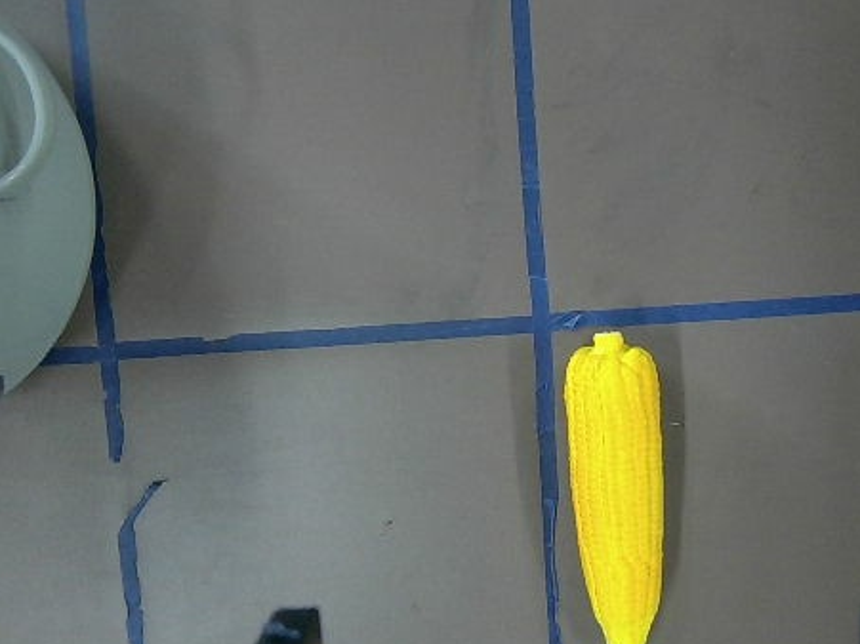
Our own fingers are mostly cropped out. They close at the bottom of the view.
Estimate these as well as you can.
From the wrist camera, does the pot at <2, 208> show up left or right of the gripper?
left
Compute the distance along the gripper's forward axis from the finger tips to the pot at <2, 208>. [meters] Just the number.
0.227
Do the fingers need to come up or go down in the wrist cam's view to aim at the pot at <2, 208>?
up
